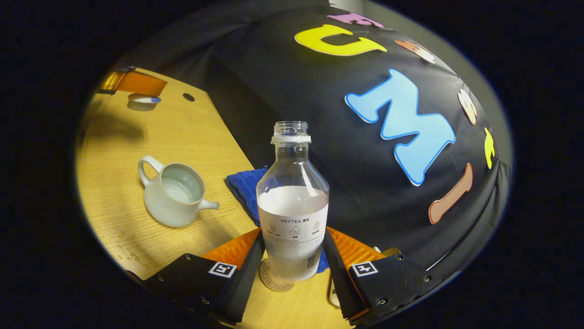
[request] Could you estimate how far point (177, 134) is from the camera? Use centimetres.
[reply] About 22.6 centimetres.
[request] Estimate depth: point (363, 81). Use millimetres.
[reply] About 320 millimetres.
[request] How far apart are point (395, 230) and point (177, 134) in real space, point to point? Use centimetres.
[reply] About 65.8 centimetres.
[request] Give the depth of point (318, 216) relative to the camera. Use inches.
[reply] About 4.0 inches.
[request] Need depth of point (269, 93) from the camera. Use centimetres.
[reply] About 38.8 centimetres.
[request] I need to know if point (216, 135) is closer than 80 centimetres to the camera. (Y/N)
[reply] Y.
